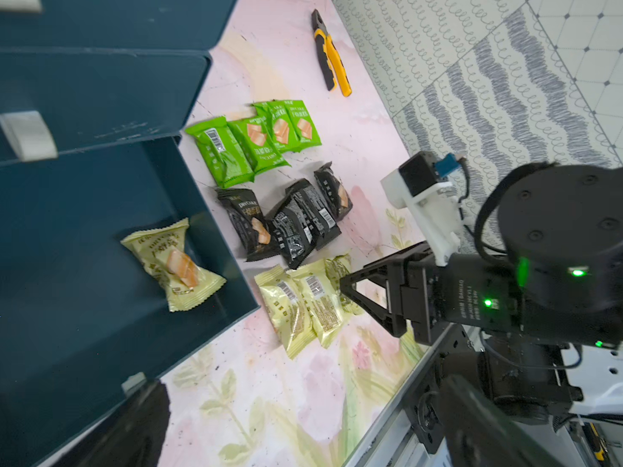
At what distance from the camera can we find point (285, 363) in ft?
0.964

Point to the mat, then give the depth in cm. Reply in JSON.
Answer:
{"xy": [277, 403], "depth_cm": 27.5}

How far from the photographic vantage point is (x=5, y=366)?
177mm

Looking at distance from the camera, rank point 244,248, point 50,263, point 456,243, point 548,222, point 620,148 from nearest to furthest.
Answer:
point 548,222 → point 50,263 → point 456,243 → point 244,248 → point 620,148

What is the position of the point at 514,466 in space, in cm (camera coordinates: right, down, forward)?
(4.6, 4.9, 6.6)

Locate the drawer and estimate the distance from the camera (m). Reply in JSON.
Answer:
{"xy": [35, 293], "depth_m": 0.196}

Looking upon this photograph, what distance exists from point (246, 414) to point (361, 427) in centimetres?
14.1

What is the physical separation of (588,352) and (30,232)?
53.7 cm

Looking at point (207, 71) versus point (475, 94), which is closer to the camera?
point (207, 71)

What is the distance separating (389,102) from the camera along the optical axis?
0.699m

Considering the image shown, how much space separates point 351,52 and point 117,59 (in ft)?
1.940

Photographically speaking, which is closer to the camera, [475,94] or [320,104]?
[320,104]

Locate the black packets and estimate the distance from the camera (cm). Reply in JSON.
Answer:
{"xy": [296, 222], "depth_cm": 32.1}

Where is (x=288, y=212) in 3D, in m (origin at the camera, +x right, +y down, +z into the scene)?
(-0.027, -0.022, 0.317)

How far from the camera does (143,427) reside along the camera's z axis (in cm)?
8.0

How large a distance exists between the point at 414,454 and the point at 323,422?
0.141m

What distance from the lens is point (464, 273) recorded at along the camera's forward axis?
0.239 metres

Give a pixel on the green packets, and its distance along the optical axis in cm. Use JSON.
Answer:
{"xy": [255, 134], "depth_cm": 35.2}

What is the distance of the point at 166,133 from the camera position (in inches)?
8.28

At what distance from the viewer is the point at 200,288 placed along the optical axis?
233 mm

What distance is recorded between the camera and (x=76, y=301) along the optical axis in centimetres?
20.8
